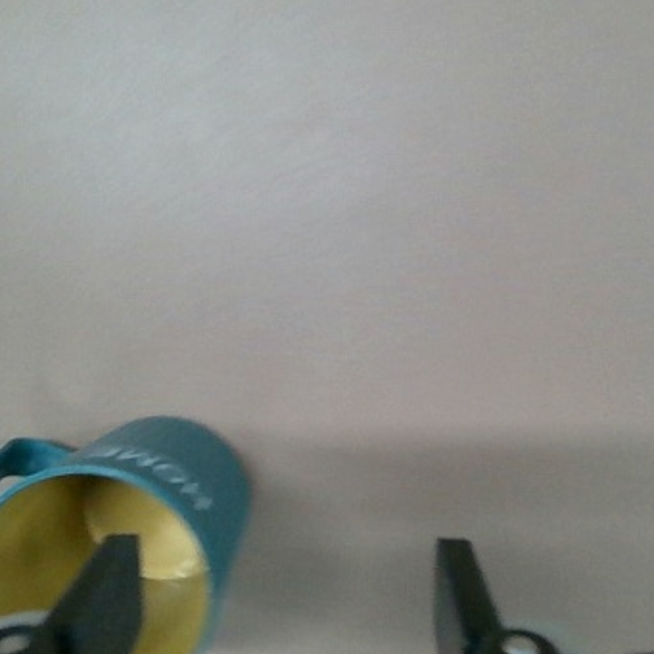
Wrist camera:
Distance from the fingertips to the cup at (185, 490): 4.1 in.
